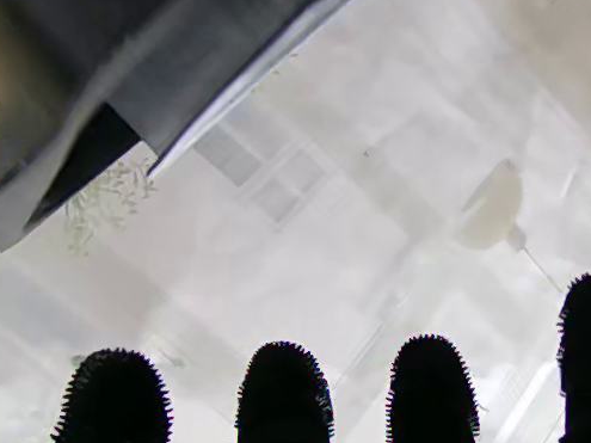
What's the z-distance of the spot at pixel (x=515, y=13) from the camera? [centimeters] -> 85.5 cm
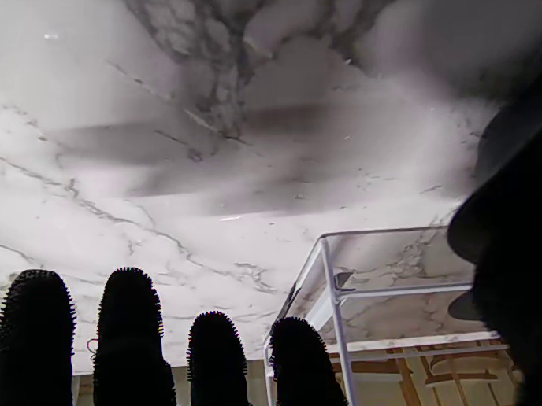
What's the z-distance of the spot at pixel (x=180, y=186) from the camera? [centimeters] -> 17.2 cm
